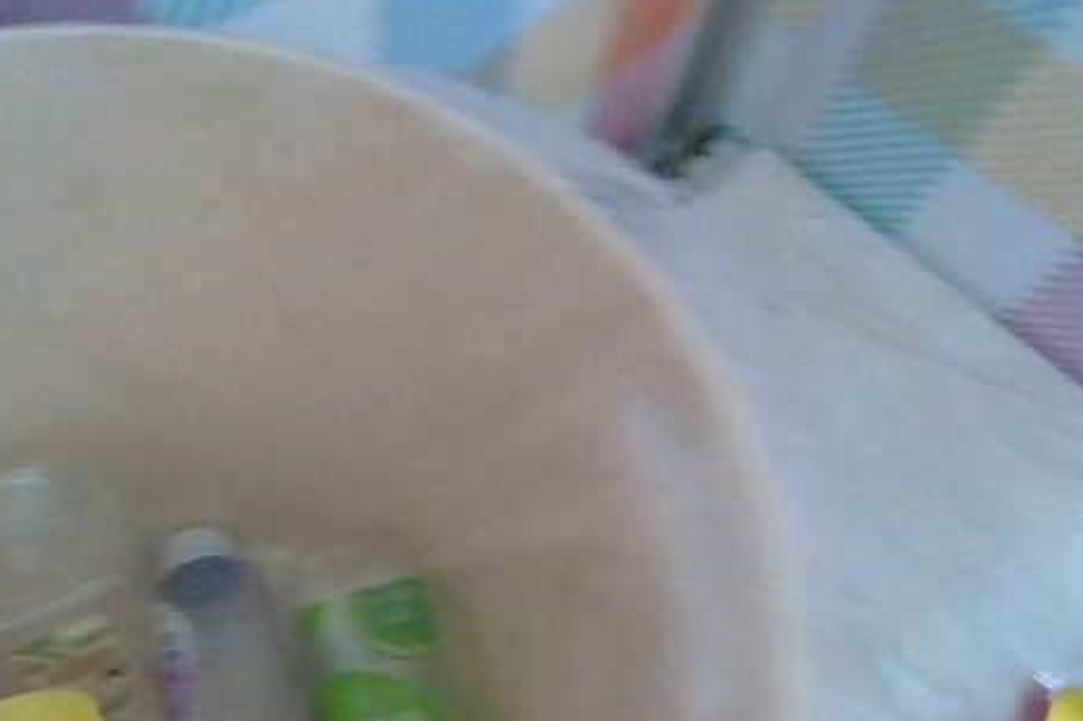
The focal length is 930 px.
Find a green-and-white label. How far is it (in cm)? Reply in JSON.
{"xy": [381, 717], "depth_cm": 37.5}
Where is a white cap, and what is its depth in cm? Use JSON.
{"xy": [192, 544], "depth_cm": 39.0}
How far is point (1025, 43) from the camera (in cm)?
49.3
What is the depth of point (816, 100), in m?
0.602
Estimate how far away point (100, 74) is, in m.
0.213
